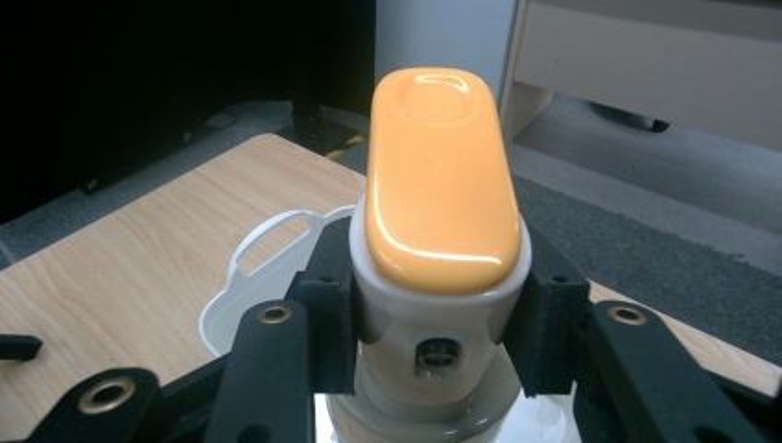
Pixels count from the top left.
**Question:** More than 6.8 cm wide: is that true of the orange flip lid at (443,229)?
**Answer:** No

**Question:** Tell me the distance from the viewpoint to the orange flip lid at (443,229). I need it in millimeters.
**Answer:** 70 mm

